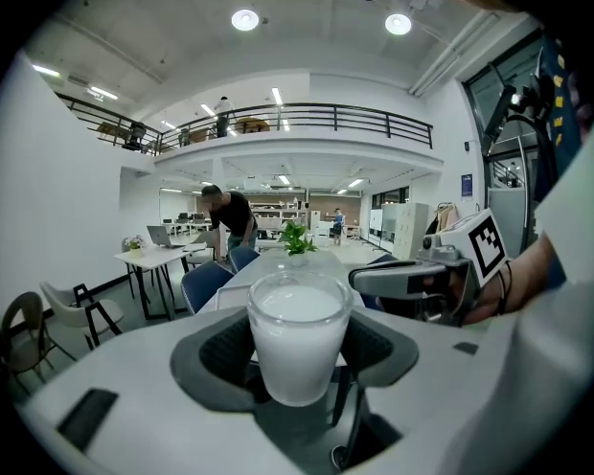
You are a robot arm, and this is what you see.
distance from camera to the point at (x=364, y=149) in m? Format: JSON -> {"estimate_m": 2.58}
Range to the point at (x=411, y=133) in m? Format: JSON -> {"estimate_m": 2.52}
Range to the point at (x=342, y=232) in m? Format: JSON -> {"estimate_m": 5.91}
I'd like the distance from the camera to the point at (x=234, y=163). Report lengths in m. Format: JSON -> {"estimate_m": 3.87}
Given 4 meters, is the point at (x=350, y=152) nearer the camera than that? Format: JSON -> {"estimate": true}
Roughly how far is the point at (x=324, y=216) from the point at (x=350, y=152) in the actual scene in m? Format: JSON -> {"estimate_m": 3.45}
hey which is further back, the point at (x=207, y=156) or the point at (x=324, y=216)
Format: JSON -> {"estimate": "point at (x=324, y=216)"}
